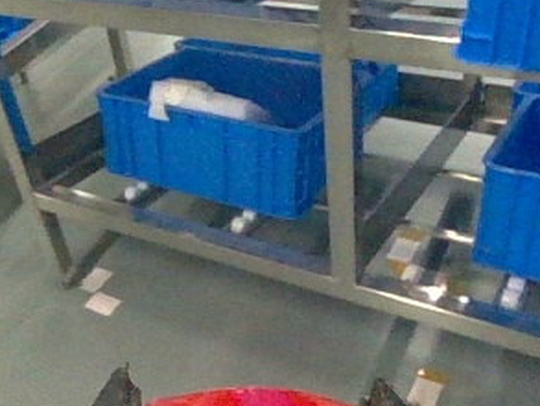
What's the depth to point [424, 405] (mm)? The distance from the camera to point [424, 405] is 1279 mm.
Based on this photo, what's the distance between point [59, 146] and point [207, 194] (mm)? Measured in 3D, the distance from point [59, 146] to point [207, 194] is 365 mm.
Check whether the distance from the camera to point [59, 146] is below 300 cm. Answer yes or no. Yes.
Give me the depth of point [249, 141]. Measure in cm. Point [249, 141] sits 122.9 cm from the camera.
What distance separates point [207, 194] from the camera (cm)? Point [207, 194] has a depth from the camera of 132.9 cm.
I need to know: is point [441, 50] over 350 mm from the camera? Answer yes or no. Yes.
